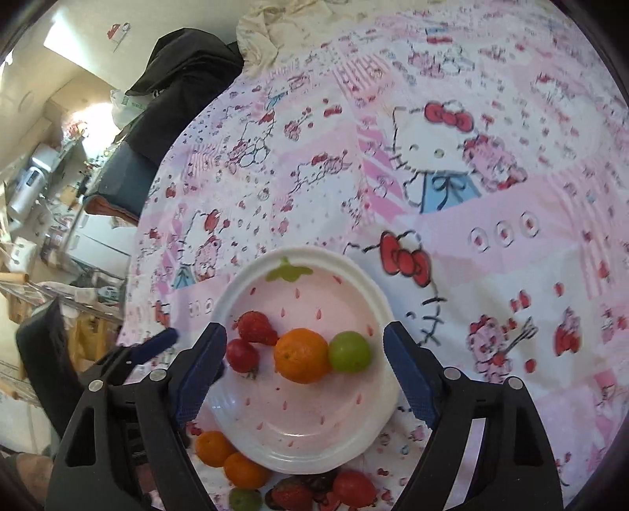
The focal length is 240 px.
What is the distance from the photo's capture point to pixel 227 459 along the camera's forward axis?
16.2cm

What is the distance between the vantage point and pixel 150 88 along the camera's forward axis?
70.0 cm

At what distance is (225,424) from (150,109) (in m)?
0.80

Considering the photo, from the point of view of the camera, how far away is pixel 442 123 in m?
0.18

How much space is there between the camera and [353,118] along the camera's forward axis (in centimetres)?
25.5

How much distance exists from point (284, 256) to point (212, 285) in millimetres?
107

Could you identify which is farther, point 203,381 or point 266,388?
point 266,388

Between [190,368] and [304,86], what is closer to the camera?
[190,368]

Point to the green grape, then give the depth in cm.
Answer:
[348, 351], 15.8 cm

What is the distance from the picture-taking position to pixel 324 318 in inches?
7.91

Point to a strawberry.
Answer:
(291, 496)

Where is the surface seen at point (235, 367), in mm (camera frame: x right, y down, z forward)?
(-67, 102, 210)

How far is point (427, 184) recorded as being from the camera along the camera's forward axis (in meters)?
0.17

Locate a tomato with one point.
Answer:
[353, 486]

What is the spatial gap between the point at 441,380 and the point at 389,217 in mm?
132

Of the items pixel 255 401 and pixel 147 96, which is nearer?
pixel 255 401

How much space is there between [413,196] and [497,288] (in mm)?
97

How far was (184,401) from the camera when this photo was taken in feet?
0.22

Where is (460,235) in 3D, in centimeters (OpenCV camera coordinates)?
(10.8, -1.8, 14.4)

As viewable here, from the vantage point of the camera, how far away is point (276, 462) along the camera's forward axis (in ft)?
0.49
